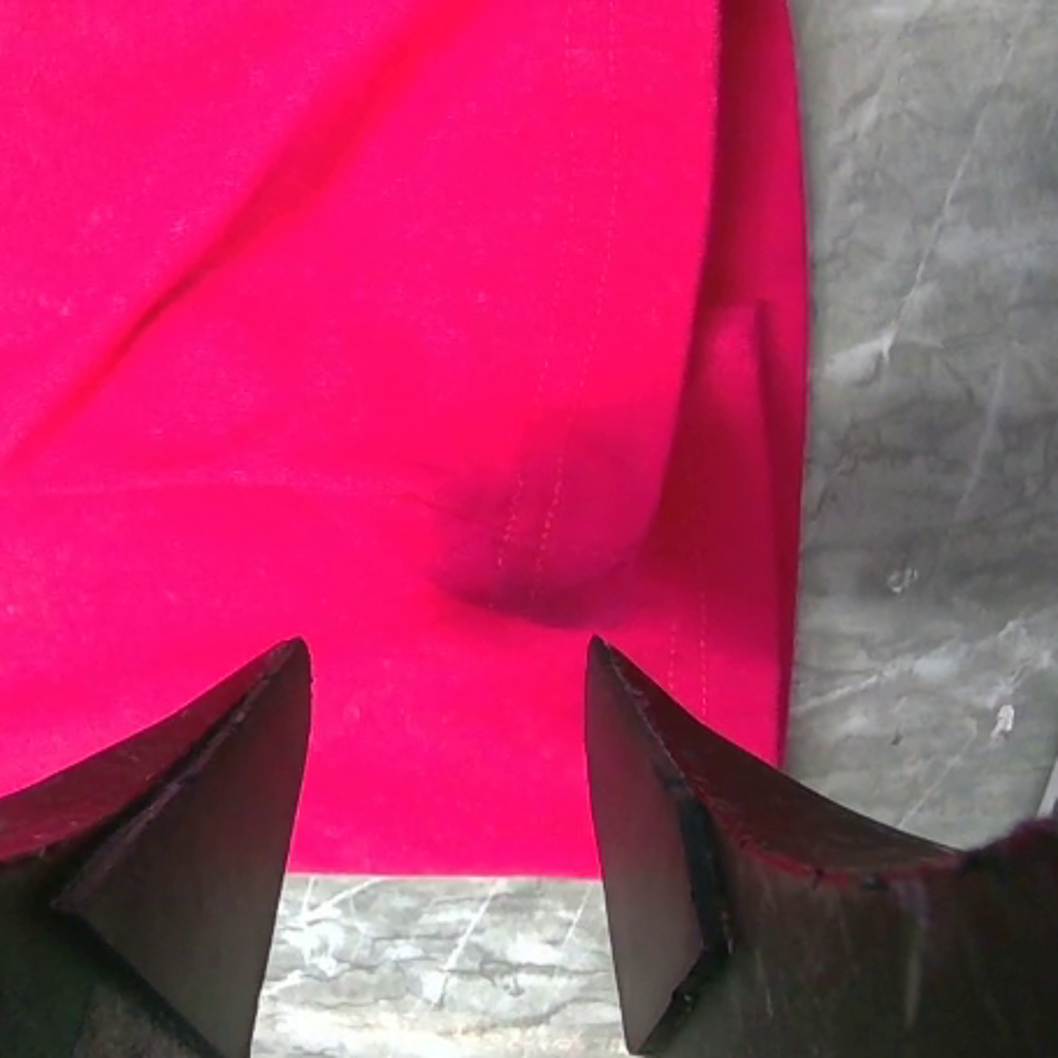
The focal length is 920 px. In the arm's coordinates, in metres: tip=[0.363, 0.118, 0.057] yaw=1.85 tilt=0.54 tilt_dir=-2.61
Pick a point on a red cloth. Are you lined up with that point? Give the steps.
Red cloth: at (165, 337)
Going straight down, the gripper lands at: (478, 582)
Gap right in the image ≈ -0.060 m
Gap up in the image ≈ 0.047 m
Image right, in the arm's axes = (cos(yaw), sin(yaw)) = (cos(1.85), sin(1.85)) = (-0.276, 0.961)
Image up, in the arm's axes = (-sin(yaw), cos(yaw)) = (-0.961, -0.276)
Move = gap right × image right + gap up × image up = -0.060 × (-0.276, 0.961) + 0.047 × (-0.961, -0.276) = (-0.029, -0.071) m
Goal = tip + move = (0.363, 0.118) + (-0.029, -0.071) = (0.334, 0.047) m
Distance to move = √((-0.029)² + (-0.071)²) = 0.077 m
Lined up (within 0.02 m)? 0.077 ≥ 0.02, so no
